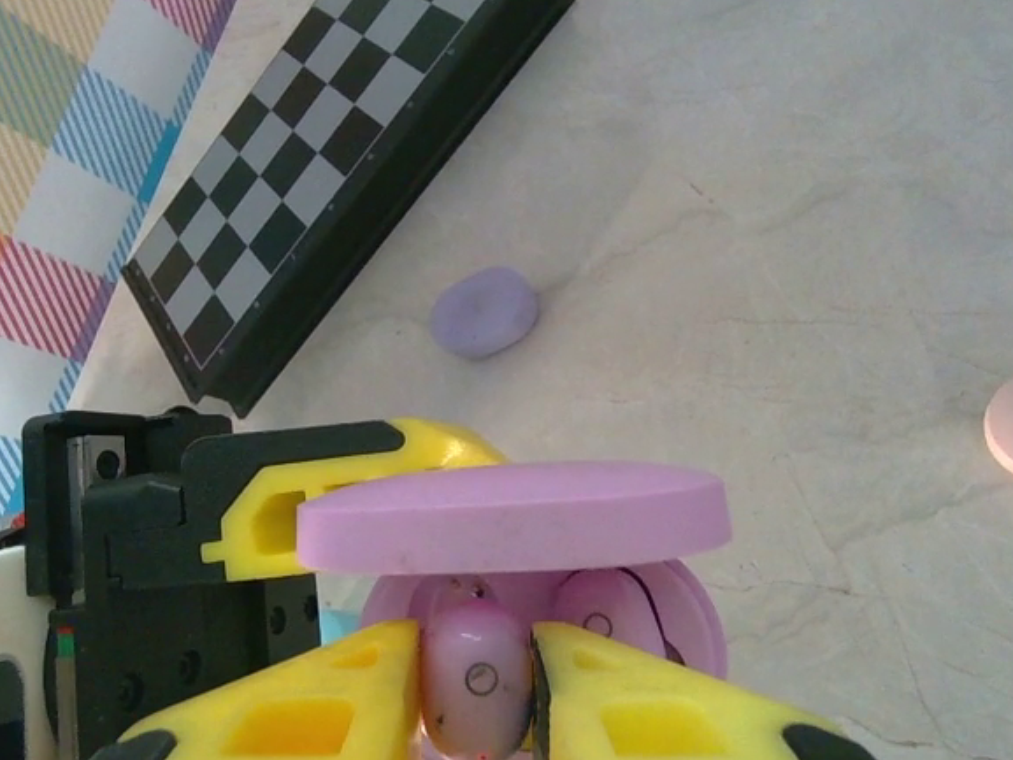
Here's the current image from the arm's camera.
From the camera's point of view, does the lavender case located at x=487, y=313 need to move closer or farther to get to the pink earbud?
=> closer
To get the lavender case located at x=487, y=313 onto the pink earbud, is the required image direction down or up?
=> down
Would the lavender case located at x=487, y=313 be narrow enough to fit between fingers spread 2 in apart? Answer yes or no.
=> no
